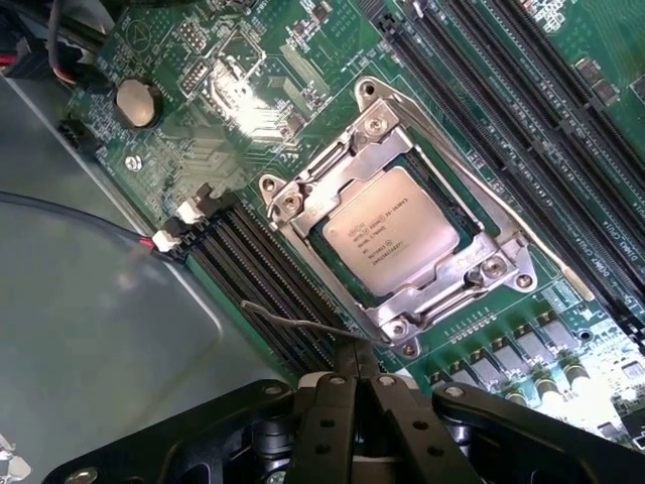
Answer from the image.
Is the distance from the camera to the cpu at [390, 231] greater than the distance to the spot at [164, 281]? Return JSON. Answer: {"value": false}
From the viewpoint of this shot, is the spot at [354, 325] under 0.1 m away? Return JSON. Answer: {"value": false}
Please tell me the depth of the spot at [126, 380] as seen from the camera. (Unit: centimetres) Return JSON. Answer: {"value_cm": 14.4}
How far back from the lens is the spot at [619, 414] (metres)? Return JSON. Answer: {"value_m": 0.160}
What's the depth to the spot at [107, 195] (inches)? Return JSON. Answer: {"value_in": 7.6}
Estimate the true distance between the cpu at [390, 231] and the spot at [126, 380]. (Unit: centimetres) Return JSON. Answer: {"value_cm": 11.4}
